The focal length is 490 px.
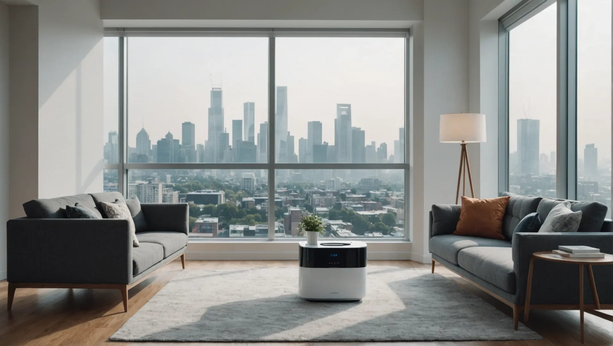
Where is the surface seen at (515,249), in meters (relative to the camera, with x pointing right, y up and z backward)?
(1.39, -0.51, -3.24)

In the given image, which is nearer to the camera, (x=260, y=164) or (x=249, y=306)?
(x=249, y=306)

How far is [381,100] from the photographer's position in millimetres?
6336

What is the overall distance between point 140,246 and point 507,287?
2.91 m

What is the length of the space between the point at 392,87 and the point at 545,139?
2106 mm

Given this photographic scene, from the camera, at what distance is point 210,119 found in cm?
631

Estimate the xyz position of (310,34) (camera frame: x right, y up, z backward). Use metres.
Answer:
(0.05, 1.78, -6.26)

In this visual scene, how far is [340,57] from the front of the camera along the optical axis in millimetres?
6328

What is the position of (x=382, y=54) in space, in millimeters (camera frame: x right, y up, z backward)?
(986, 1540, -6340)

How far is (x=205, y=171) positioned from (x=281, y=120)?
119 cm

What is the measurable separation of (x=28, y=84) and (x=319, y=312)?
12.1ft

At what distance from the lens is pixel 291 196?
20.7 ft

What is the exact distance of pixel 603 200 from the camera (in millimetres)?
4074

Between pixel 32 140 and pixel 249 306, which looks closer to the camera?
pixel 249 306

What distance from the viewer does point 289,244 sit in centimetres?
611

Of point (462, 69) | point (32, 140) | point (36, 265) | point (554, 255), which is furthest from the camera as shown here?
point (462, 69)

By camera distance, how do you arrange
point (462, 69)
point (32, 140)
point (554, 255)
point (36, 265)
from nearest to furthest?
1. point (554, 255)
2. point (36, 265)
3. point (32, 140)
4. point (462, 69)

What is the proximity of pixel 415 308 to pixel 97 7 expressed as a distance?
4966 millimetres

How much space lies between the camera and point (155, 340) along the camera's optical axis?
10.1ft

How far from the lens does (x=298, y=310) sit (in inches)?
147

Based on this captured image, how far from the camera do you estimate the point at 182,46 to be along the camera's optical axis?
6.31 metres

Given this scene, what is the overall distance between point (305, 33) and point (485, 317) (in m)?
4.13

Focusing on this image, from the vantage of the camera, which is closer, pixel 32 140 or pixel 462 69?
pixel 32 140
